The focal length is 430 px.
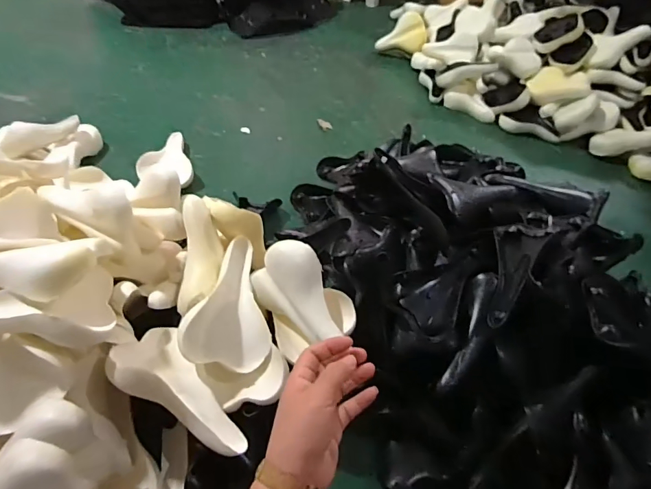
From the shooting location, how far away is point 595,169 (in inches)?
66.33

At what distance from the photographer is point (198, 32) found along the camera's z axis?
199.8 centimetres

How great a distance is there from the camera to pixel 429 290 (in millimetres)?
856

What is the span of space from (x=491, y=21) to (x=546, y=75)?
0.353 metres

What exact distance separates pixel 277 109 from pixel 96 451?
1298 mm

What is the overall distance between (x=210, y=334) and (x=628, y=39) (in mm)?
1982

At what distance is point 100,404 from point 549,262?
2.772ft

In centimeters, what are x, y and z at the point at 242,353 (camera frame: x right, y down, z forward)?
(-15.3, 19.9, 78.9)

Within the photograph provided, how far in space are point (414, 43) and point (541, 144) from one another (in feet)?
2.525

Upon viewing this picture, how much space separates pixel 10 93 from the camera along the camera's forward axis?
57.44 inches

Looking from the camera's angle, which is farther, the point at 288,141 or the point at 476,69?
the point at 476,69

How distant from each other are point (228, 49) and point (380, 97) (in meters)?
0.733

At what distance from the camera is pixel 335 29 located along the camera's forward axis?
228.4 cm

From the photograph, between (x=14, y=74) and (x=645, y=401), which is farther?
(x=14, y=74)

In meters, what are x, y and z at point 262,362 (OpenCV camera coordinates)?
(-0.113, 0.213, 0.779)

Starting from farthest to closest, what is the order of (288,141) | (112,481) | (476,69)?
(476,69)
(288,141)
(112,481)

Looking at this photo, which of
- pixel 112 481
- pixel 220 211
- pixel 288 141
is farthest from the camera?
pixel 288 141

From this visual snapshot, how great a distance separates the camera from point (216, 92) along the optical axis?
5.479 ft

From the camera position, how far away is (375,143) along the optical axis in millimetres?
1549

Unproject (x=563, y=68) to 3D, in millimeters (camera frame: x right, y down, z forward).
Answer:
(983, -728, 1783)

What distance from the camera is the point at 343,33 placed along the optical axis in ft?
7.355

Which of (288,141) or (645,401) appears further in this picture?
(288,141)

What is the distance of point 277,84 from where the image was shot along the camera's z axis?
5.811 ft
